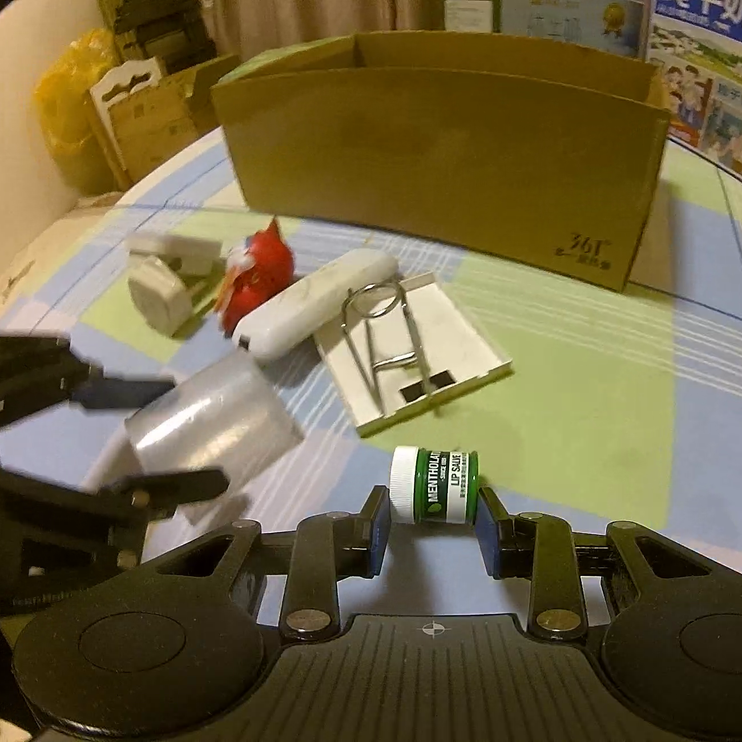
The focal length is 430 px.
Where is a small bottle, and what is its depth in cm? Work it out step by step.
Position in the image: (432, 485)
Endpoints: (389, 484), (477, 485)
Size in the image = sqrt((477 - 389)^2 + (485 - 484)^2) = 88 px
Physical size: about 2.9 cm
Distance from the camera = focal length * physical size / size in the image = 430 * 2.9 / 88 = 14.2 cm
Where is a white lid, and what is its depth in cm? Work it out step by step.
Position in the image: (406, 454)
Endpoints: (400, 522), (405, 446)
Size in the image = sqrt((405 - 400)^2 + (522 - 446)^2) = 76 px
Physical size: about 2.6 cm
Distance from the camera = focal length * physical size / size in the image = 430 * 2.6 / 76 = 14.7 cm
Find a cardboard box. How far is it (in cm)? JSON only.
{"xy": [517, 148], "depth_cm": 20.8}
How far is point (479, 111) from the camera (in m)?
0.197
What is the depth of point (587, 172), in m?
0.201
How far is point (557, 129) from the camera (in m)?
0.188
